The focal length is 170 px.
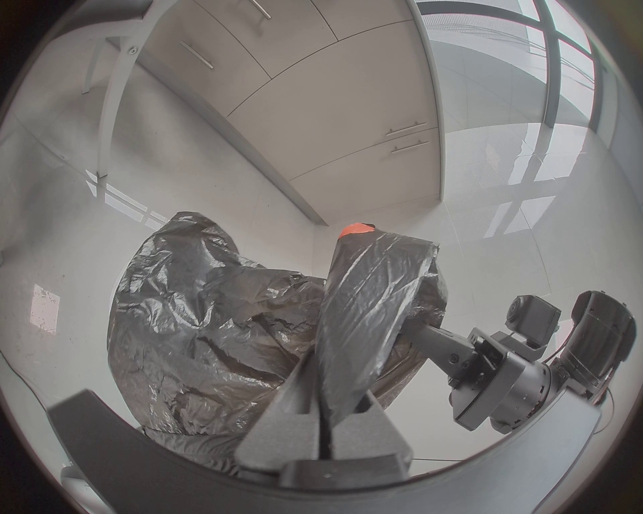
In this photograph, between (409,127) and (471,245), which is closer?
(409,127)

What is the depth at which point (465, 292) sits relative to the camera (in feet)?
1.919

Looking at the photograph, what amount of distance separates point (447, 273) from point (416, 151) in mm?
527

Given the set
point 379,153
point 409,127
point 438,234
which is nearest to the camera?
point 409,127

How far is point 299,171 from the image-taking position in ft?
2.360

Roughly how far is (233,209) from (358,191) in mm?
568

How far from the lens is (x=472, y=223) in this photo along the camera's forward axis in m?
0.655

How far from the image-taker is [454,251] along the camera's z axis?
0.662m

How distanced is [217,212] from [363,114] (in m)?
0.604

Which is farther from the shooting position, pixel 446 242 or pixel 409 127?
pixel 446 242

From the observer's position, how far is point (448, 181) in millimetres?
779

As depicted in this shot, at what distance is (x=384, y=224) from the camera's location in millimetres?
889

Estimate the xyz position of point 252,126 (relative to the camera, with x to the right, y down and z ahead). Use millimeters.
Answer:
(-252, -482, 519)

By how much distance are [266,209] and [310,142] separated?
0.361 m

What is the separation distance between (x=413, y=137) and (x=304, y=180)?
1.633ft

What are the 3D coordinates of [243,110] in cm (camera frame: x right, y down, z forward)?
(-26.9, -51.1, 45.9)

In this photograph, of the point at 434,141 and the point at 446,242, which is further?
the point at 446,242

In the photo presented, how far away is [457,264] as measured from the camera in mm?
639

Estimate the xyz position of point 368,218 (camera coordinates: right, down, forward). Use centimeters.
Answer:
(27.1, -22.4, 95.1)

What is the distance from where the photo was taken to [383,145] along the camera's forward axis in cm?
56.9

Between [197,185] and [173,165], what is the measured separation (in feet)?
0.346

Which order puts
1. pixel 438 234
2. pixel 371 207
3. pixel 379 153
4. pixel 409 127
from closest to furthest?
pixel 409 127
pixel 379 153
pixel 438 234
pixel 371 207

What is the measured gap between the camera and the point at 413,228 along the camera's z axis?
79.9cm
